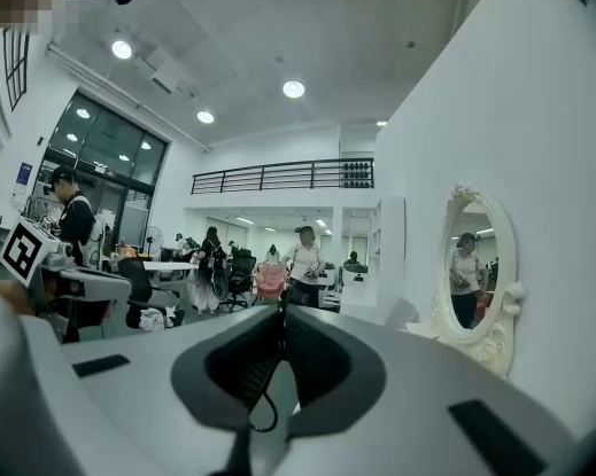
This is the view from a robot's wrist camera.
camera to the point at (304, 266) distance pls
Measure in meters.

2.42

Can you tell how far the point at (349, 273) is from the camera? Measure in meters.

3.07

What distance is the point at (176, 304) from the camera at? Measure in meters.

1.68

